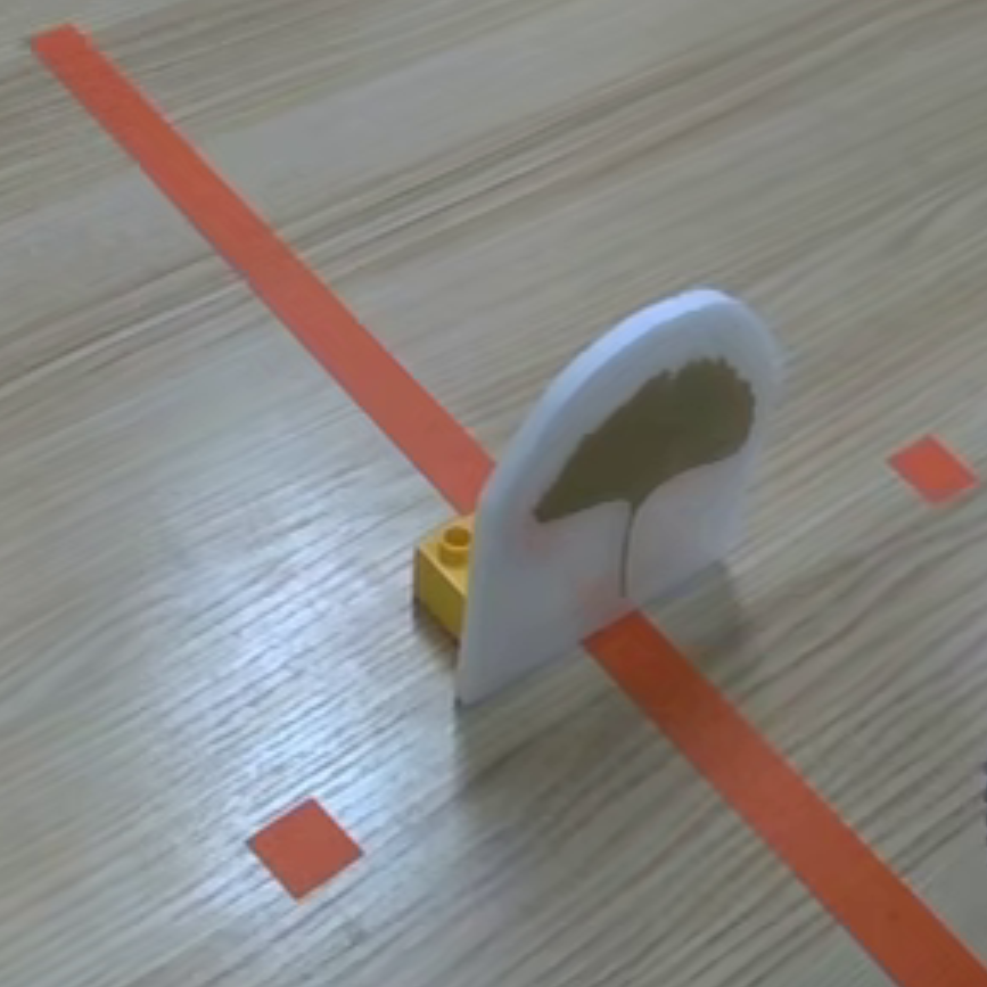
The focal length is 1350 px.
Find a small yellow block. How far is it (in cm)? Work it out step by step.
Pixel: (438, 585)
Edges: (435, 621), (446, 522)
Apparent span = sqrt((446 - 435)^2 + (621 - 522)^2) = 100 px
Actual span ≈ 2.6 cm
Depth = focal length * actual span / apparent span = 1350 * 2.6 / 100 = 35.1 cm
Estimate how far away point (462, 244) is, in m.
0.431
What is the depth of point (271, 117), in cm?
46.2
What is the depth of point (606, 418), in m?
0.282
